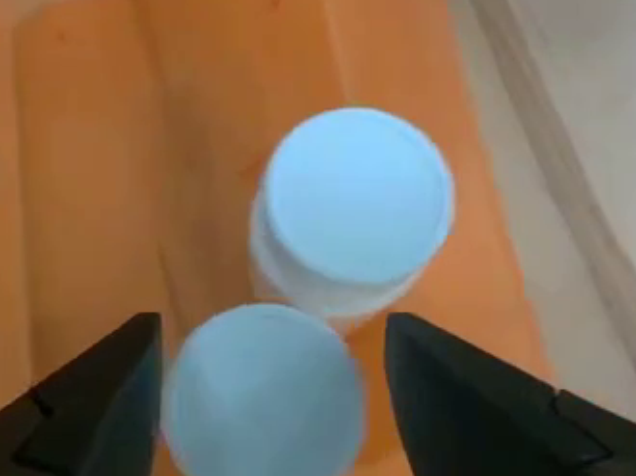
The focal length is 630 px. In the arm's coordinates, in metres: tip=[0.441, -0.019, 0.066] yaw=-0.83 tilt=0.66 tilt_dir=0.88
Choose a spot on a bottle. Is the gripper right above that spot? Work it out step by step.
Bottle: at (265, 405)
Where the gripper would land: (288, 349)
Gap right in the image ≈ -0.005 m
Gap up in the image ≈ -0.010 m
Image right, in the arm's axes = (cos(yaw), sin(yaw)) = (cos(-0.83), sin(-0.83)) = (0.675, -0.738)
Image up, in the arm's axes = (-sin(yaw), cos(yaw)) = (0.738, 0.675)
Move = gap right × image right + gap up × image up = -0.005 × (0.675, -0.738) + (-0.010) × (0.738, 0.675) = (-0.011, -0.003) m
New position = tip + move = (0.441, -0.019) + (-0.011, -0.003) = (0.430, -0.022) m
Length of the move = √((-0.011)² + (-0.003)²) = 0.011 m
Lined up (within 0.02 m)? 0.011 < 0.02, so yes
